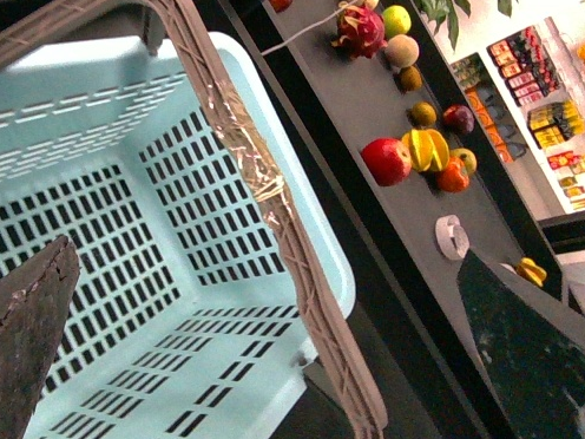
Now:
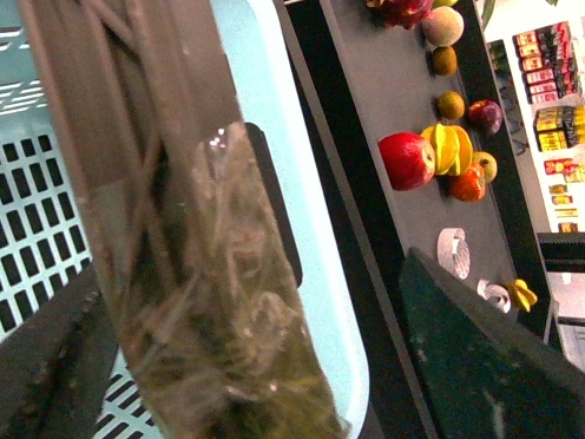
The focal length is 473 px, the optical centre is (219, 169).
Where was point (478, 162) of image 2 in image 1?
[457, 157]
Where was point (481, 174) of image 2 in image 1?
[462, 166]
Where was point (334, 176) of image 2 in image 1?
[322, 174]
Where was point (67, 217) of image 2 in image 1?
[137, 216]
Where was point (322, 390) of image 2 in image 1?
moved
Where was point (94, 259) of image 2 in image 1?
moved
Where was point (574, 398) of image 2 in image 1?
on the gripper
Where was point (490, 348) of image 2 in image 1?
on the gripper
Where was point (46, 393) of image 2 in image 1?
on the gripper
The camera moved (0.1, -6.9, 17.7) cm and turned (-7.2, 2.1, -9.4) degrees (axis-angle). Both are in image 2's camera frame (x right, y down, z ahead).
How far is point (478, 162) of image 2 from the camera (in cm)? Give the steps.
Same point in image 1: (457, 157)
Lens distortion: small
With the camera's turn undone = (457, 157) rotated by (7.2, -2.1, 9.4) degrees = (441, 135)
Shift in x = 441 - 478 = -37 px
Pixels from centre = 441 - 219 = 222 px
Depth = (focal length * move right - pixels from centre * move ahead) / shift = (473 * 0.1 - 222 * 17.7) / (-37) = (47.3 - 3929.4) / (-37) = -3882.1 / (-37) = 104.9 cm
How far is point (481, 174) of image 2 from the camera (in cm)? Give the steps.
Same point in image 1: (462, 166)
Lens distortion: small
With the camera's turn undone = (462, 166) rotated by (7.2, -2.1, 9.4) degrees = (443, 145)
Shift in x = 443 - 481 = -38 px
Pixels from centre = 443 - 219 = 224 px
Depth = (focal length * move right - pixels from centre * move ahead) / shift = (473 * 0.1 - 224 * 17.7) / (-38) = (47.3 - 3964.8) / (-38) = -3917.5 / (-38) = 103.1 cm
